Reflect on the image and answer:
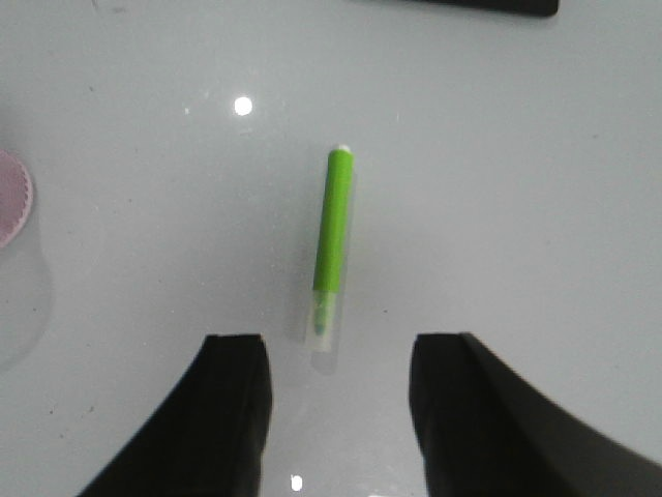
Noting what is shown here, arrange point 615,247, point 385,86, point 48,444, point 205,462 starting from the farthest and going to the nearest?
1. point 385,86
2. point 615,247
3. point 48,444
4. point 205,462

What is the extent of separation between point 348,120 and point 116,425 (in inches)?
9.35

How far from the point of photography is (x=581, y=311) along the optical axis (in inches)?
12.29

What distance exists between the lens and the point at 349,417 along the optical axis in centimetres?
29.8

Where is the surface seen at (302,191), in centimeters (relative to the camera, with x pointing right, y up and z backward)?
(-1.7, 3.0, -33.4)

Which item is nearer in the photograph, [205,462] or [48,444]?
[205,462]

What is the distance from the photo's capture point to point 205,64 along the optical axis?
0.360 m

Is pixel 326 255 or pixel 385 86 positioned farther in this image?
pixel 385 86

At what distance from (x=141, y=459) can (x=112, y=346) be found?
25.7cm

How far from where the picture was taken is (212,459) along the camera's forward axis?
7.6 centimetres

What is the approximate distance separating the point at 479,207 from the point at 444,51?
0.117 m

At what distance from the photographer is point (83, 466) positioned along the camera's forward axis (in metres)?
0.292

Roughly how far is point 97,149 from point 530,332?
11.85 inches

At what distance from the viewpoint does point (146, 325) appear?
12.31 inches

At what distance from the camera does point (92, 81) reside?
0.357 metres

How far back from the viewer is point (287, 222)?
0.329 meters

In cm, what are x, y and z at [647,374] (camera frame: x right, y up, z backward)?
(18.8, -8.1, -30.2)

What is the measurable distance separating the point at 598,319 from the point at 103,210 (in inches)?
12.46

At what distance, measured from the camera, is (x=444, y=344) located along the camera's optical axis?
0.110m

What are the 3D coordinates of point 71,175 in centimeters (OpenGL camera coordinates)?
(-16.9, 4.0, -33.8)

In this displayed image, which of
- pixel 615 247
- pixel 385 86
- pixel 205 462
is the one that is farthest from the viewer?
pixel 385 86

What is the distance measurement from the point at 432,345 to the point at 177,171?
267mm

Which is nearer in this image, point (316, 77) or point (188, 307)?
point (188, 307)
